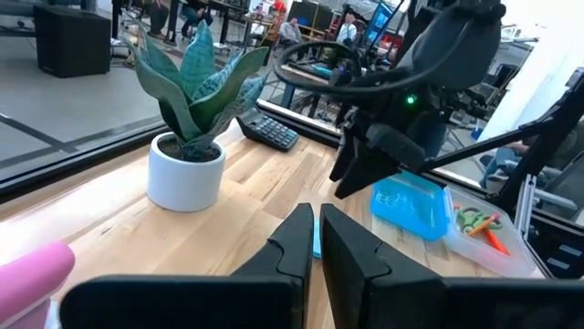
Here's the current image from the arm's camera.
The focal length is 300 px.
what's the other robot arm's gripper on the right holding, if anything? nothing that can be seen
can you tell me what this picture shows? a wooden tabletop with a leafy plant in a white pot, a calculator, a blue-lidded container and a black robot arm, with people and equipment in the room behind.
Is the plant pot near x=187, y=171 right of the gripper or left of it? My answer: left.
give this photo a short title robot workspace with potted plant
